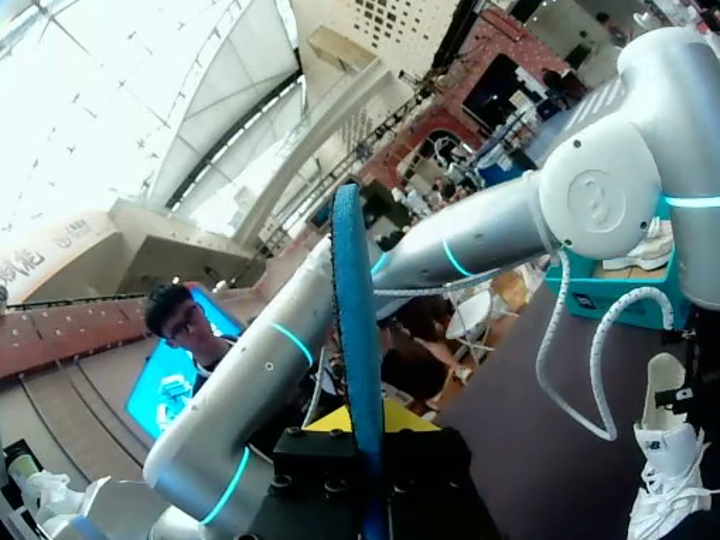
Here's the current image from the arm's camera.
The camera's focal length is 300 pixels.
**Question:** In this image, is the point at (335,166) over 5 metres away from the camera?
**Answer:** Yes.

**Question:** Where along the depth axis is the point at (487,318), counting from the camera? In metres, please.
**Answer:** 2.047 metres.

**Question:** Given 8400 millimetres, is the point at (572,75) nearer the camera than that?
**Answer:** Yes.

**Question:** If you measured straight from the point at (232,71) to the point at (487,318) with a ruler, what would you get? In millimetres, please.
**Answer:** 7340 millimetres.

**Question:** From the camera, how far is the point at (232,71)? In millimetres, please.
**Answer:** 5457 millimetres.

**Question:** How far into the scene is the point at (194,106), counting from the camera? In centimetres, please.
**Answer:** 528.6 centimetres.

